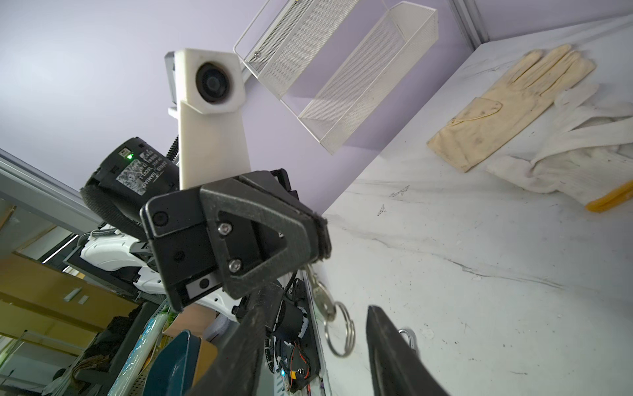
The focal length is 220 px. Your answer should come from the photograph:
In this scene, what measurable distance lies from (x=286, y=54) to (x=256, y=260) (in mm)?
400

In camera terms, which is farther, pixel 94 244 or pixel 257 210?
pixel 94 244

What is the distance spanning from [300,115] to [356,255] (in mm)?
355

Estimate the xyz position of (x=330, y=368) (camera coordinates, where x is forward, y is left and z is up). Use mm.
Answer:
(368, -29, -275)

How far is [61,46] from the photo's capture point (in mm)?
458

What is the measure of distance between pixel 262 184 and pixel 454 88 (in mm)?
616

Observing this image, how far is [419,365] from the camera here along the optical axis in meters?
0.063

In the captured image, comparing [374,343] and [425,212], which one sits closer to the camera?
[374,343]

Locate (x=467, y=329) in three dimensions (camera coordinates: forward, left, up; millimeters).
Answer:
(268, -188, -156)

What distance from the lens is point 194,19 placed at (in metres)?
0.481

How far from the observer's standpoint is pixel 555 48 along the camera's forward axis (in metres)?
0.387

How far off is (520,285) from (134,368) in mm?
1186

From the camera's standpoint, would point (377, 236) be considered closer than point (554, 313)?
No

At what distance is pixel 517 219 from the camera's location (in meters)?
0.296

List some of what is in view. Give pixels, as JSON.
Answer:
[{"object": "ringed key", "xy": [318, 291]}, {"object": "padlock", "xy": [408, 333]}]

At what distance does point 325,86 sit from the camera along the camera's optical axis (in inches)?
22.29

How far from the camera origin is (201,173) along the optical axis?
0.147 meters

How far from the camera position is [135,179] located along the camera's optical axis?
6.98 inches
